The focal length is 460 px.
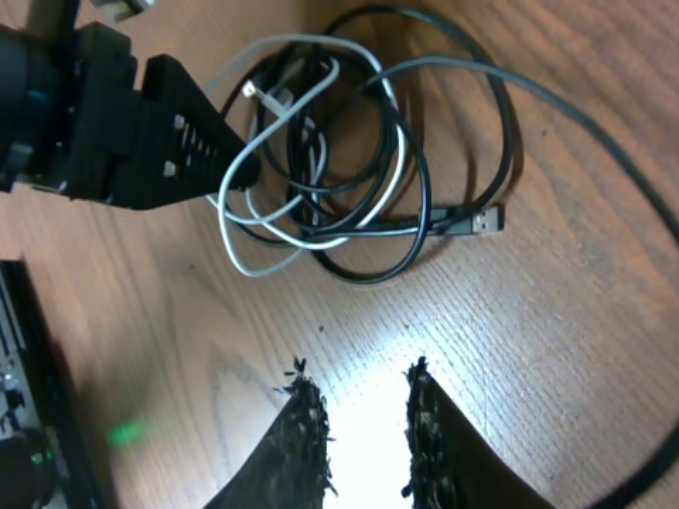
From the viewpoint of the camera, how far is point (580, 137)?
206 millimetres

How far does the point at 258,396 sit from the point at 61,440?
202 mm

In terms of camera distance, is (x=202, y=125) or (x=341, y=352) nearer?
(x=202, y=125)

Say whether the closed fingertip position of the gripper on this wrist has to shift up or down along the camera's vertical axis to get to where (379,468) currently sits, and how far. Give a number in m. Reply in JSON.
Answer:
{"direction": "down", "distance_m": 0.081}

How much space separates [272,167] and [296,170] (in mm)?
28

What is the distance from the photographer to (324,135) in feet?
0.920

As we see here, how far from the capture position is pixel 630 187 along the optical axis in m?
0.194

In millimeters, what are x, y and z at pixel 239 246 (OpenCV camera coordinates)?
(-67, -5, 312)

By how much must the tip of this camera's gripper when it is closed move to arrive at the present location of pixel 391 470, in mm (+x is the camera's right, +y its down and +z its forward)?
(25, 81, 149)

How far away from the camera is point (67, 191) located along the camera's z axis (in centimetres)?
17.8

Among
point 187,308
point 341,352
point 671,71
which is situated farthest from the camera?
point 187,308

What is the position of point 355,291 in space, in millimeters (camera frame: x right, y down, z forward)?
(9, 21, 262)

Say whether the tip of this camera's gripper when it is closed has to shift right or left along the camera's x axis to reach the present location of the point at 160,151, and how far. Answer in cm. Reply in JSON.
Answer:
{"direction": "left", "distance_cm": 8.0}

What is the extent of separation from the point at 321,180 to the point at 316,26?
10.2cm

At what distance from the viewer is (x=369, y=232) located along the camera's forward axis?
24.8 cm

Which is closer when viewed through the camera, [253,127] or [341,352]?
[341,352]

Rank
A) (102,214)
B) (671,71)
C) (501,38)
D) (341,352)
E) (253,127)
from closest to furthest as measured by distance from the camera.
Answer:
(671,71), (501,38), (341,352), (253,127), (102,214)

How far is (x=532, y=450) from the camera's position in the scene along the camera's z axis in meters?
0.208

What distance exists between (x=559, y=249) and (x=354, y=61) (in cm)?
15.8

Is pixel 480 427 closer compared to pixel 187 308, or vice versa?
pixel 480 427

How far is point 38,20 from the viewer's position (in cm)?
19.2

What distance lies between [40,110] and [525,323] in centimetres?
22.3

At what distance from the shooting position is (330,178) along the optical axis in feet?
0.906

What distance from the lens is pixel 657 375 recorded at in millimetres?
185

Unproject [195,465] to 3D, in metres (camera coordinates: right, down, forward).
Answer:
(-0.099, 0.146, 0.320)

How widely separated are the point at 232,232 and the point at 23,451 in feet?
0.793

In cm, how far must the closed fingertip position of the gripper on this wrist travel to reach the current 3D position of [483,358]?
14.5
